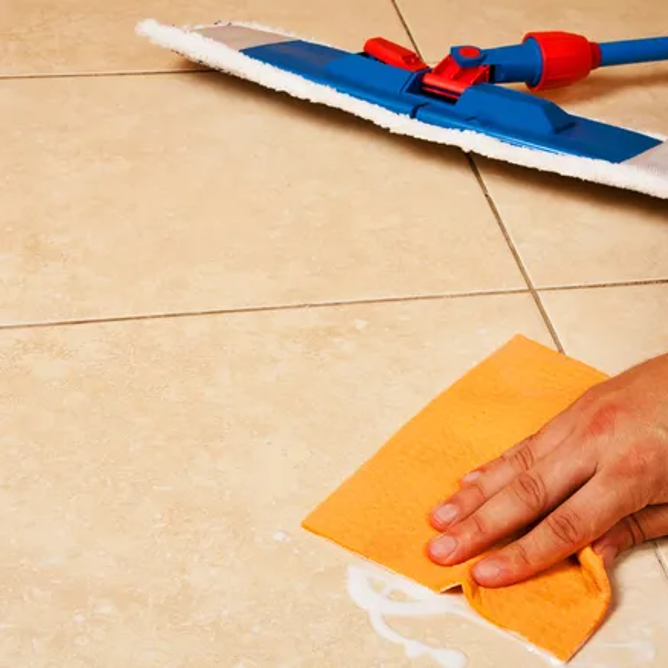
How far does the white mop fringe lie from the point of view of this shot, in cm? About 121.0 centimeters
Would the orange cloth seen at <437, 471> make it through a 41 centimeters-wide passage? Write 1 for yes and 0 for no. 1
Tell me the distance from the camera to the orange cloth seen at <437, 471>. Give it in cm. About 99.5 centimeters
